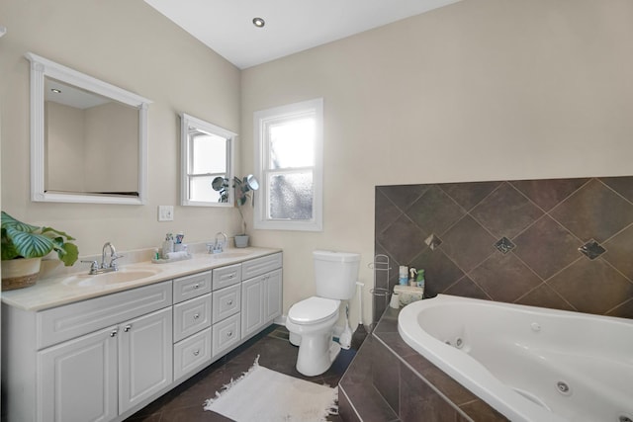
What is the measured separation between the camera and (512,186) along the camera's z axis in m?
1.80

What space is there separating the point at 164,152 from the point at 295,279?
65.4 inches

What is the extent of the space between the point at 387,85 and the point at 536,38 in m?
1.01

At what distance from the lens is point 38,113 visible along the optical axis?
1.43 m

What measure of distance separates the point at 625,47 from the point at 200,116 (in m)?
3.12

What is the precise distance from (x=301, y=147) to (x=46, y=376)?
7.57ft

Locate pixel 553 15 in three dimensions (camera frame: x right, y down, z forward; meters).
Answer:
(1.58, -1.31, 1.69)

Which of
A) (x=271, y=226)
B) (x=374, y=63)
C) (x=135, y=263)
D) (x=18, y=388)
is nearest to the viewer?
(x=18, y=388)

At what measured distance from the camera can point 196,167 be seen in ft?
7.85

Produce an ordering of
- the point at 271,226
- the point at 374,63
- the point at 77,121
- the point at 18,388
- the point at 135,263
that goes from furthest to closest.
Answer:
the point at 271,226
the point at 374,63
the point at 135,263
the point at 77,121
the point at 18,388

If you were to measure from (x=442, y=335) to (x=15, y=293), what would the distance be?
236 centimetres

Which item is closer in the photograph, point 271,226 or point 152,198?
point 152,198

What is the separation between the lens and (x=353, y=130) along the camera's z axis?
7.63ft

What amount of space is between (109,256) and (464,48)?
298cm

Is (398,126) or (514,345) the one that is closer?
(514,345)

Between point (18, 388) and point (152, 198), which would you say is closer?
point (18, 388)

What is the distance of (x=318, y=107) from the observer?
2.46 m

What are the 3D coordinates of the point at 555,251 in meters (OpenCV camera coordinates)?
(1.60, 0.27, 1.69)

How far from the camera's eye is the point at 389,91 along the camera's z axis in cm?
219

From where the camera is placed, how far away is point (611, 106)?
1.57 m

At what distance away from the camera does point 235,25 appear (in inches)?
86.9

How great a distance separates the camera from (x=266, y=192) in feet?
9.16

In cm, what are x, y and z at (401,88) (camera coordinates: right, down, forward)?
(72, -104, 215)
